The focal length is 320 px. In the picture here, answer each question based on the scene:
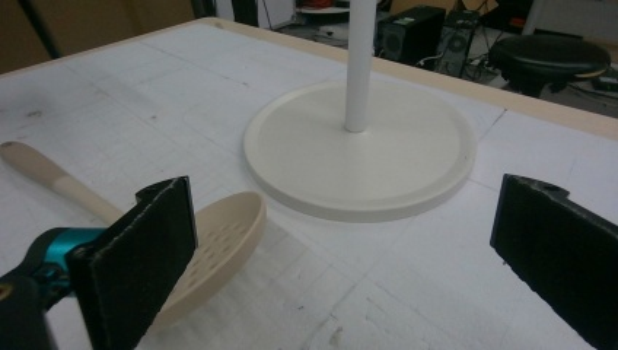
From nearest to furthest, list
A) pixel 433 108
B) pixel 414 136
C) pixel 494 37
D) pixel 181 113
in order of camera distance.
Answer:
pixel 414 136
pixel 433 108
pixel 181 113
pixel 494 37

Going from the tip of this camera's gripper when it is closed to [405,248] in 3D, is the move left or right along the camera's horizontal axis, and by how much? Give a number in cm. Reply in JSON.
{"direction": "right", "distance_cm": 5.3}

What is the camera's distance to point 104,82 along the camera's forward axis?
44.2 cm

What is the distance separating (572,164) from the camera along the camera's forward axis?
0.254 m

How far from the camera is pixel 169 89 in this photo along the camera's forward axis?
41.0 centimetres

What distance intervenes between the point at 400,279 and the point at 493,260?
0.060m

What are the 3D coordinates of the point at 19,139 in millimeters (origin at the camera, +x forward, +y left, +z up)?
(339, 312, 38)

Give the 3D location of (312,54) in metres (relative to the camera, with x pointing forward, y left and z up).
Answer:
(0.484, -0.006, 0.183)

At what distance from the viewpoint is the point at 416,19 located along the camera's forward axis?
5.102 ft

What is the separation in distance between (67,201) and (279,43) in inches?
16.85

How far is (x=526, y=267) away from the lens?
0.075 meters

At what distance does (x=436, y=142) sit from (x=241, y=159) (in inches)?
6.67

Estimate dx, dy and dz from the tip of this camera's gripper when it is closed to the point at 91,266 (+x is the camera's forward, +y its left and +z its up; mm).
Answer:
(-60, 45, -9)

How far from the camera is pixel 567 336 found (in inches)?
6.19

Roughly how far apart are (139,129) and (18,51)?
5.786ft

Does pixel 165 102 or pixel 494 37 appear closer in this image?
pixel 165 102

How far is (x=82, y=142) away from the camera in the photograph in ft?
1.068

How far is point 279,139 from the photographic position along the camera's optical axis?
0.284 metres

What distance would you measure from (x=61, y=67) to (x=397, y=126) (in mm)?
531

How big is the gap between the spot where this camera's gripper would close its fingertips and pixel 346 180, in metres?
0.124

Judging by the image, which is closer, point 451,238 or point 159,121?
point 451,238

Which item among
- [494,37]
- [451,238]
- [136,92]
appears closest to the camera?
[451,238]

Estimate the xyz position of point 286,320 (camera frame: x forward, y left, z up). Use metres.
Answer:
(0.172, 0.012, -0.079)

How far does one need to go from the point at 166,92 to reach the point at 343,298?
35.0 cm

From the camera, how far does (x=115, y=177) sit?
0.277 metres

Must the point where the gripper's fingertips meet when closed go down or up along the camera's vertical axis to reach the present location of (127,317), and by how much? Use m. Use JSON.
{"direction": "down", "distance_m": 0.021}
